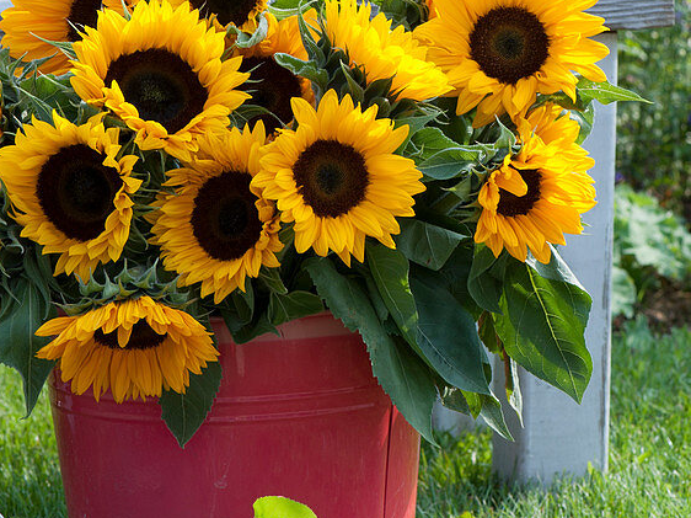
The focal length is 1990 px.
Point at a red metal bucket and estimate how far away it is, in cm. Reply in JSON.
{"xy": [217, 485], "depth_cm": 146.8}
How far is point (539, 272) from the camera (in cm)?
147.0
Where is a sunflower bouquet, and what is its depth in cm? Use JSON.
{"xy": [241, 155], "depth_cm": 139.3}
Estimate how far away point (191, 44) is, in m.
1.383
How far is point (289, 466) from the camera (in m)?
1.470
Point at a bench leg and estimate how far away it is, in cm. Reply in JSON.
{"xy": [545, 405], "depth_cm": 191.2}
